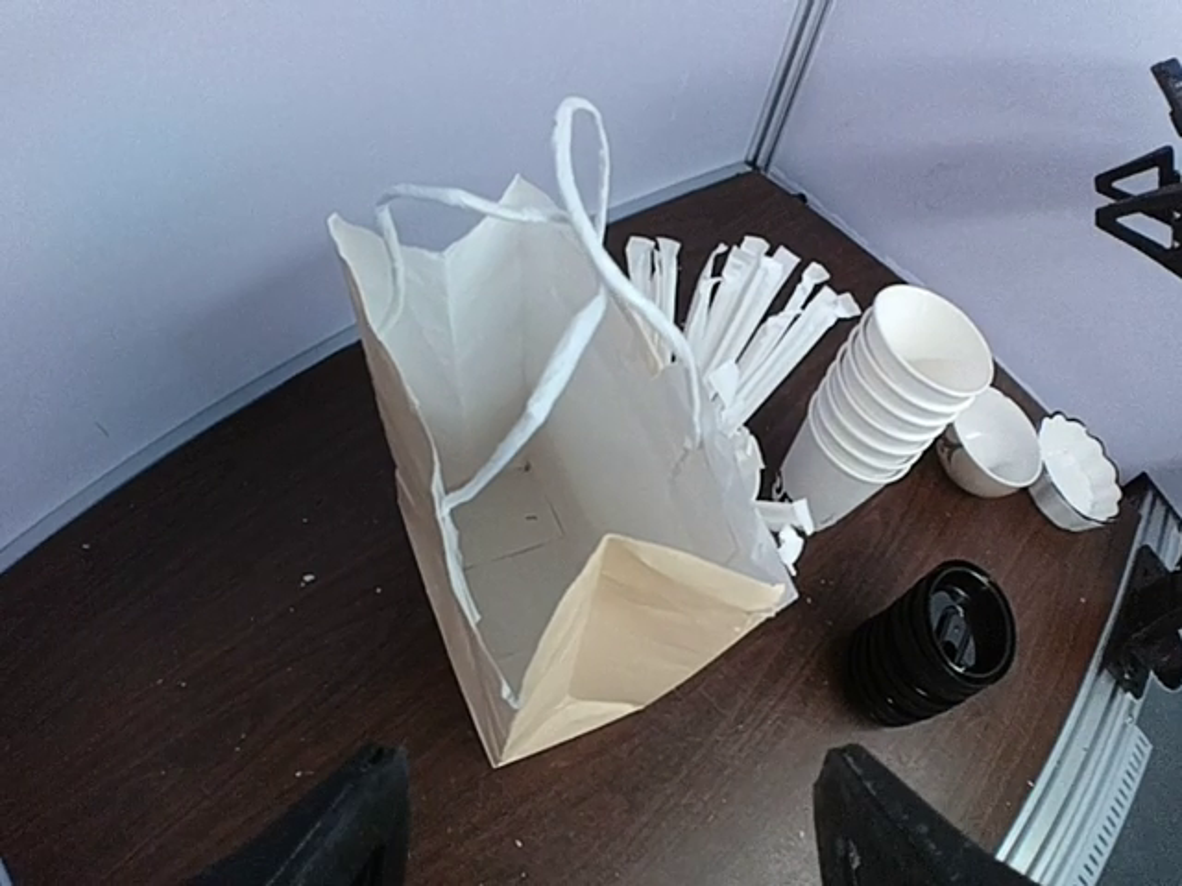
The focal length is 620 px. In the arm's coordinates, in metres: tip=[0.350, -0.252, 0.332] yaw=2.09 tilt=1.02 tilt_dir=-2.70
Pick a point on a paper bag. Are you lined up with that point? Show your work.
Paper bag: pixel (597, 554)
Where the gripper would land if it went straight down: (546, 816)
Gap right in the image ≈ 0.002 m
Gap up in the image ≈ 0.068 m
Image right, in the arm's axes = (cos(yaw), sin(yaw)) = (cos(2.09), sin(2.09)) = (-0.496, 0.868)
Image up, in the arm's axes = (-sin(yaw), cos(yaw)) = (-0.868, -0.496)
Move = gap right × image right + gap up × image up = 0.002 × (-0.496, 0.868) + 0.068 × (-0.868, -0.496) = (-0.060, -0.032) m
New position = tip + move = (0.350, -0.252) + (-0.060, -0.032) = (0.290, -0.284) m
Distance to move = √((-0.060)² + (-0.032)²) = 0.068 m
Lined up (within 0.02 m)? 0.068 ≥ 0.02, so no
